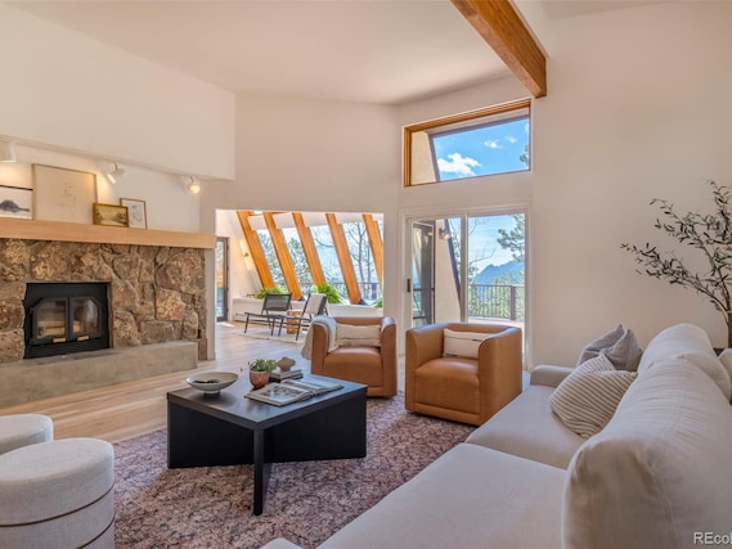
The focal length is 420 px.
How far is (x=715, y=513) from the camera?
672 mm

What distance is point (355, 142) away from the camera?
5.75 meters

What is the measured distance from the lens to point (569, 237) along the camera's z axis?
4.25 metres

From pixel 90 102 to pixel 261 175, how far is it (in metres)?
2.04

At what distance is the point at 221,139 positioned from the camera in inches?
218

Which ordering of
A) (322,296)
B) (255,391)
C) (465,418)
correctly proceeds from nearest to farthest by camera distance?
(255,391)
(465,418)
(322,296)

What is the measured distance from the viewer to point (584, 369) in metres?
2.13

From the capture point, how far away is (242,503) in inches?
83.8

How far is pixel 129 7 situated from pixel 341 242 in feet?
18.9

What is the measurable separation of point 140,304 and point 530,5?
5168 mm

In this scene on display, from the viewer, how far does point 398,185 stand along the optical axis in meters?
5.74

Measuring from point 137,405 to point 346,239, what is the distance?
6030mm

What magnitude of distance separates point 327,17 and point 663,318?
4092 mm

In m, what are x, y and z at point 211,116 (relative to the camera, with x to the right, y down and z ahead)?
(-2.00, -2.05, 5.38)

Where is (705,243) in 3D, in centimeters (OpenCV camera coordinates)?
(290, -26, 356)

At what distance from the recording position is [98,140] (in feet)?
14.2

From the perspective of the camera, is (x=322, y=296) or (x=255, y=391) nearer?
(x=255, y=391)

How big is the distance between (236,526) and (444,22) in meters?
4.18

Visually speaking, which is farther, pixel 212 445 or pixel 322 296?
pixel 322 296

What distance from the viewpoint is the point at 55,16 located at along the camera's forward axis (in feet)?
12.6

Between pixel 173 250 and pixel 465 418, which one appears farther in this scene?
pixel 173 250

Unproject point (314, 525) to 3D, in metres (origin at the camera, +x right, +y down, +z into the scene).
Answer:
(-0.24, 1.18, 1.95)

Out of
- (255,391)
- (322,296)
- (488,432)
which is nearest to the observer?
(488,432)
